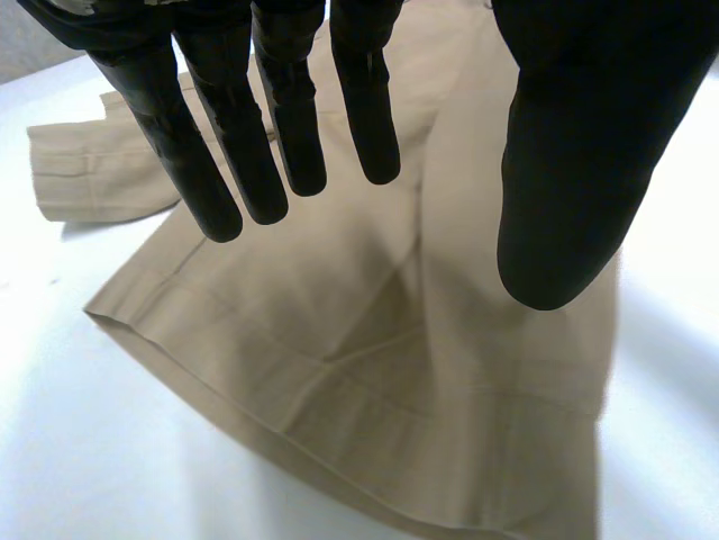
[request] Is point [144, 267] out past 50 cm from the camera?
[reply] No
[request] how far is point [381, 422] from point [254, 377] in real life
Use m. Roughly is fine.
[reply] 0.06 m
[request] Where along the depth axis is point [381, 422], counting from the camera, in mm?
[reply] 179 mm
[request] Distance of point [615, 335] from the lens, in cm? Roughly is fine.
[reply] 19 cm
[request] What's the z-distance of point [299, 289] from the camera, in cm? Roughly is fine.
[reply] 23 cm
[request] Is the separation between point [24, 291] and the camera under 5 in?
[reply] No
